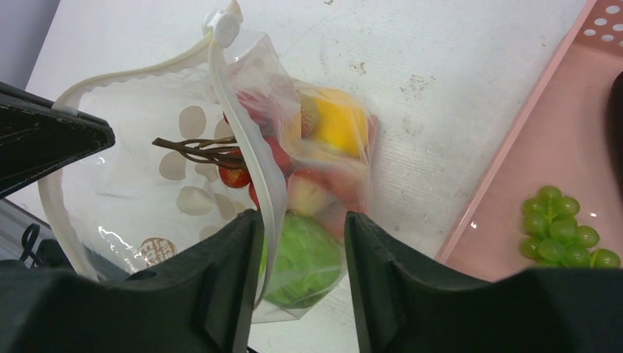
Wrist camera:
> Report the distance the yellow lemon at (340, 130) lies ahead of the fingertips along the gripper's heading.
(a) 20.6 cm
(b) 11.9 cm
b
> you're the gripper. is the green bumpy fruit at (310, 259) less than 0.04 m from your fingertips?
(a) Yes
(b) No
b
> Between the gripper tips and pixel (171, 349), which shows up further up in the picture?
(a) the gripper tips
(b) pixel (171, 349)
a
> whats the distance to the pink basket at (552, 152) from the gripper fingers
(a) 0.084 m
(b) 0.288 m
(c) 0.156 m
b
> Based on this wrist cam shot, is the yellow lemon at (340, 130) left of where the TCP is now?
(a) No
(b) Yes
a
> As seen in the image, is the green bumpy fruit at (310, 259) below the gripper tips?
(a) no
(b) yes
b
